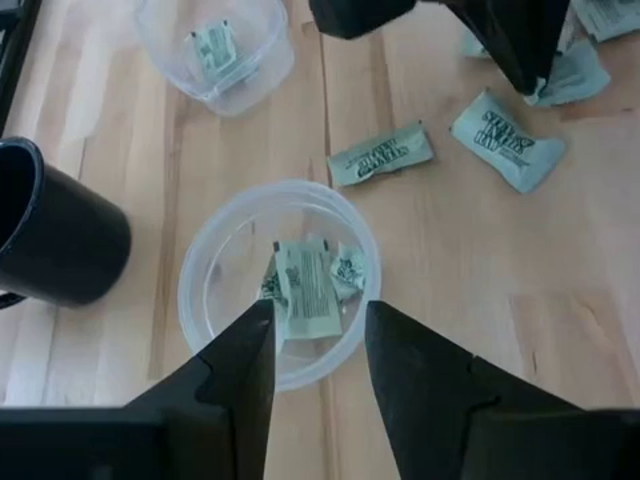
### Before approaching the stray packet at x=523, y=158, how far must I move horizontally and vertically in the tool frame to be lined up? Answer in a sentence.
Aligning the claw with the stray packet at x=523, y=158 in the end effector's frame takes 11.9 centimeters right and 2.0 centimeters up.

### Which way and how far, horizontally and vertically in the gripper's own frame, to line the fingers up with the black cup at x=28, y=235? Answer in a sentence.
The in-plane displacement from the gripper axis to the black cup at x=28, y=235 amounts to 15.8 centimeters left and 2.5 centimeters down.

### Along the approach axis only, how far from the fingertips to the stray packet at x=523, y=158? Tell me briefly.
About 13.6 centimeters, forward only.

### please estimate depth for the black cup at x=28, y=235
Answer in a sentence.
The camera is 25.0 centimeters from the black cup at x=28, y=235.

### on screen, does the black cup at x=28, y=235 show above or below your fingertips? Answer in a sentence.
The black cup at x=28, y=235 appears above the fingertips in the image.

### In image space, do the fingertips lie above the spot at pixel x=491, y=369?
Yes.

